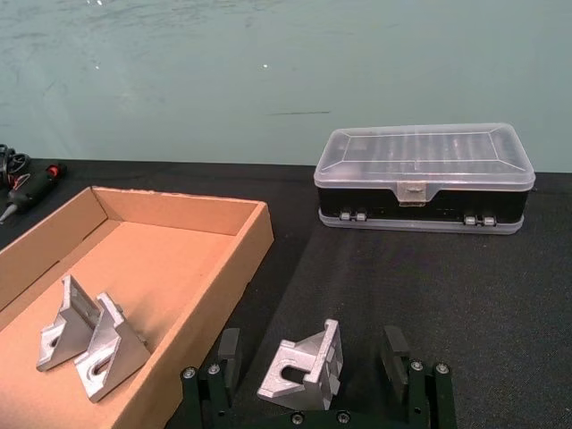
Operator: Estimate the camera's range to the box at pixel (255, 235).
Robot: 26.9 centimeters.
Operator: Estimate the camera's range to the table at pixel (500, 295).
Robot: 22.5 centimeters.
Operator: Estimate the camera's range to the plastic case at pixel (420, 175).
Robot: 26.1 centimeters.
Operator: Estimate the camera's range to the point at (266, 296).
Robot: 25.6 centimeters.
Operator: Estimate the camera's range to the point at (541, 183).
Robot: 30.5 centimeters.
